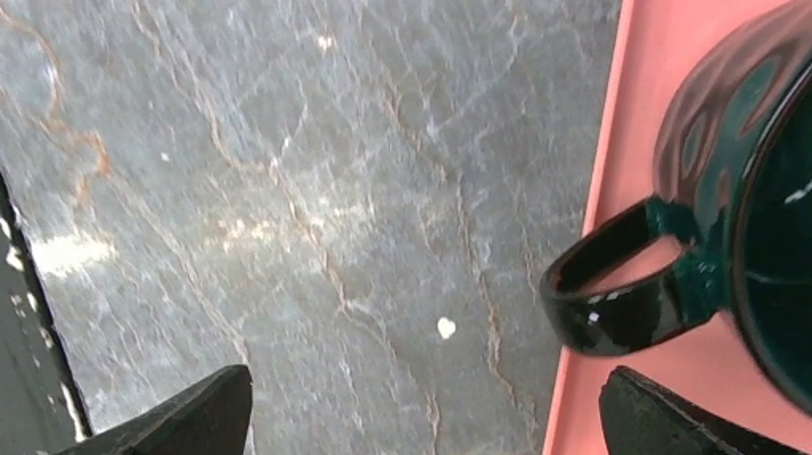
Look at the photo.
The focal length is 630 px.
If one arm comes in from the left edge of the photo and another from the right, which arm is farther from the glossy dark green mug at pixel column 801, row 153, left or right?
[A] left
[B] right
[A] left
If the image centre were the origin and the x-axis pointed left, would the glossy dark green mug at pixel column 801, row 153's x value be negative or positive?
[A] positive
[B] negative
[B] negative
